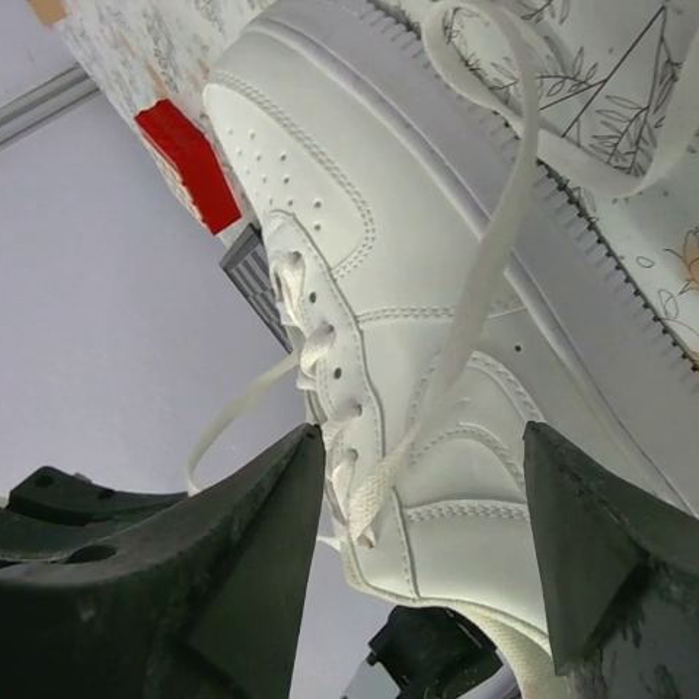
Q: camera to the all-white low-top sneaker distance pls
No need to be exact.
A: 17 centimeters
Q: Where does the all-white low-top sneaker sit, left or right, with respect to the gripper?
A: Right
